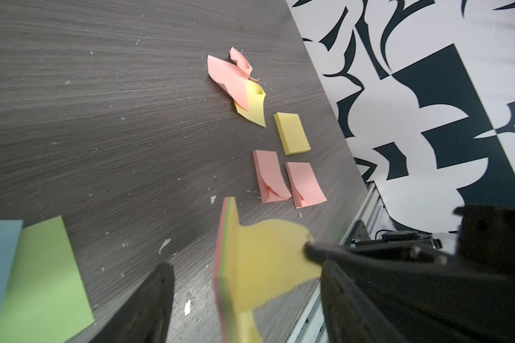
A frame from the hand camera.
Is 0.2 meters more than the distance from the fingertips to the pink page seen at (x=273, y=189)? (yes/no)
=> no
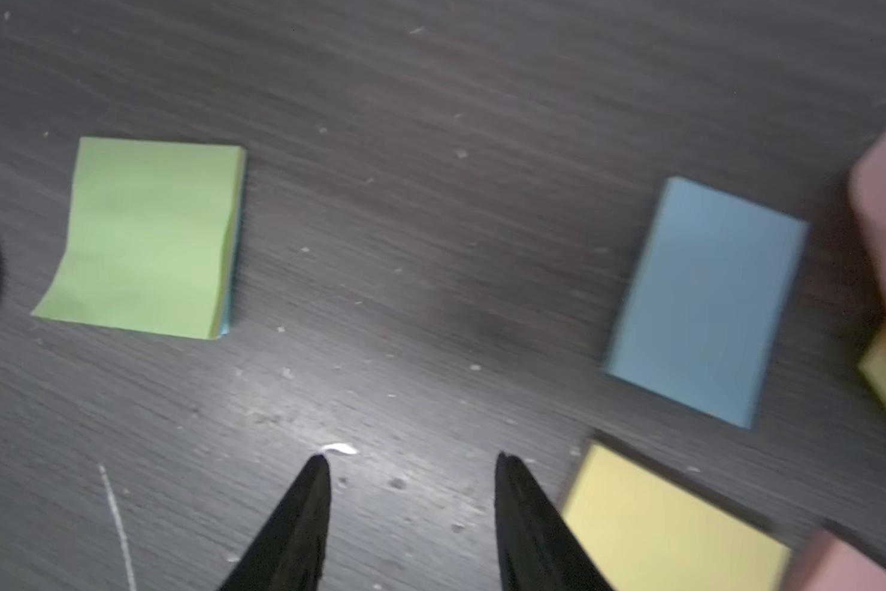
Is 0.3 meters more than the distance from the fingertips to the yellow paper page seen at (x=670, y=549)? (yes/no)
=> yes
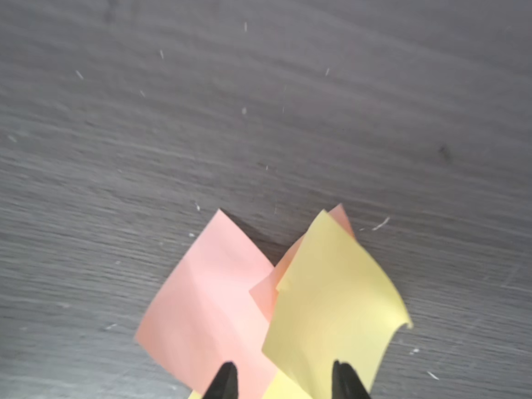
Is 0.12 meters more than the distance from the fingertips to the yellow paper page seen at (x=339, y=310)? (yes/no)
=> yes
